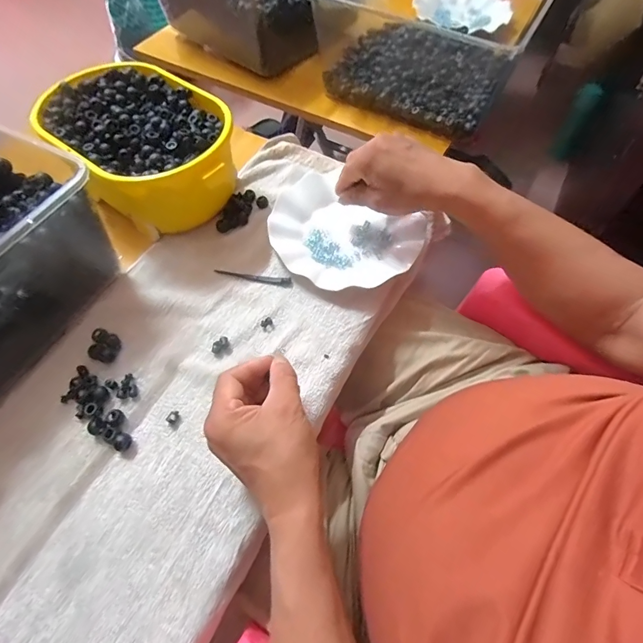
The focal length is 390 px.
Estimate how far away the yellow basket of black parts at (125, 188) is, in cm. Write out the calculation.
Edge pixels: (47, 89), (231, 196)
True size across the view ≈ 25.8 cm
Size in pixels = √((231 - 47)² + (196 - 89)²) = 213 px
Depth = focal length · true size / size in pixels = 390 · 25.8 / 213 = 47.2 cm
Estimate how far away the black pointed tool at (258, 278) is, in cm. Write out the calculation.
Edge pixels: (215, 272), (292, 281)
True size across the view ≈ 9.0 cm
Size in pixels = √((292 - 215)² + (281 - 272)²) = 78 px
Depth = focal length · true size / size in pixels = 390 · 9.0 / 78 = 45.0 cm
